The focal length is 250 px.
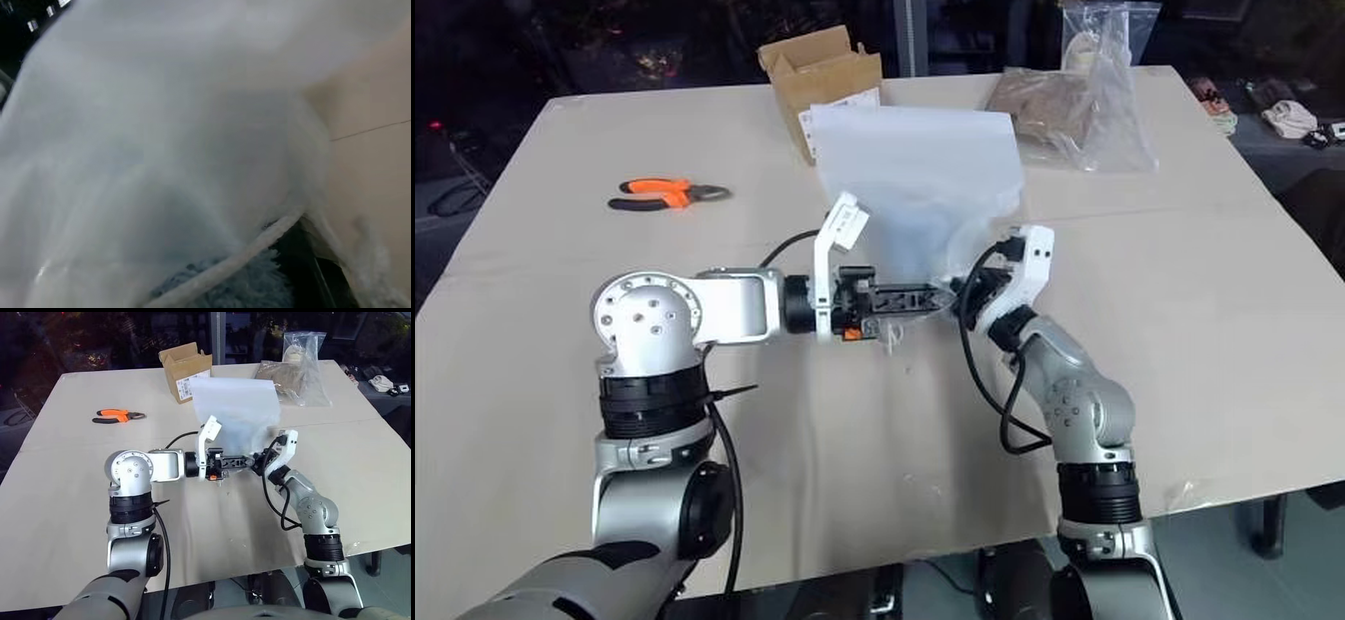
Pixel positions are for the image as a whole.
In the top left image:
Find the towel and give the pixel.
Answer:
[225, 285]

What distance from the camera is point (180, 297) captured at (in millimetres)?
60

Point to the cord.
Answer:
(244, 253)
